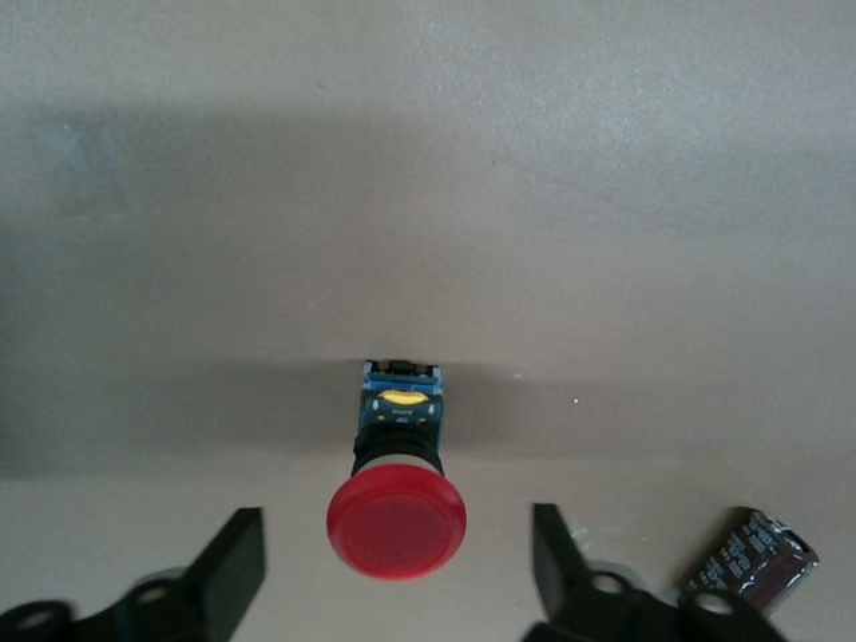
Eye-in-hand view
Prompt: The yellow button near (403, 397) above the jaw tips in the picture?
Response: Yes.

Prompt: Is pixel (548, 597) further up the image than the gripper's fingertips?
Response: No.

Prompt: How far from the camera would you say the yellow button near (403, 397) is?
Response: 6.7 inches.

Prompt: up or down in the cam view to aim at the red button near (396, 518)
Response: Up.

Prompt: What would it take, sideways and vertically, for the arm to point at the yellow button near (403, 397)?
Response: Right 0.0 inches / up 1.5 inches.

